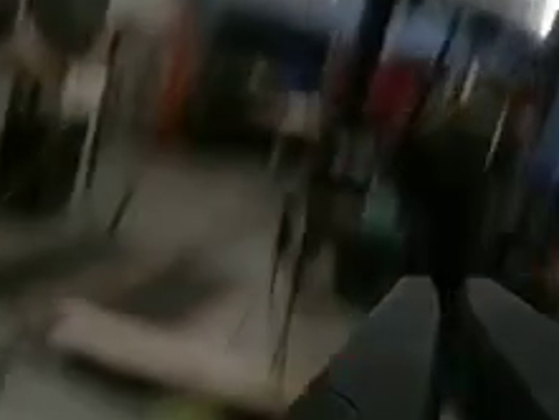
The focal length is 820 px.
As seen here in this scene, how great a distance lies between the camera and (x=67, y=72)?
450.0 centimetres

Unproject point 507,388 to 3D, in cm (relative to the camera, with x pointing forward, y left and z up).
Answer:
(7.8, -2.2, -1.7)

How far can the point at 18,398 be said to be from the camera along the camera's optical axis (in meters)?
0.713

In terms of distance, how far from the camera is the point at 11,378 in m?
0.748

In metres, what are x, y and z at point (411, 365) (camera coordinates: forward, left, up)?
(0.078, -0.013, -0.015)

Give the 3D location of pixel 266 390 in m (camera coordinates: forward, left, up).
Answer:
(0.823, 0.009, -0.177)

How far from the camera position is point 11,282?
3371 mm

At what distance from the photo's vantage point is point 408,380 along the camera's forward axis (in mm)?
75

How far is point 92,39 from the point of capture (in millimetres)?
4505

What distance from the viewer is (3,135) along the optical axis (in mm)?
4544

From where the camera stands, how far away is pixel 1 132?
14.911 ft

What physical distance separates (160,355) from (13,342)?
0.457 feet

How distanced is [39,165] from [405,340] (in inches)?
182.06

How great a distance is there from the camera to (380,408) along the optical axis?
0.228 feet
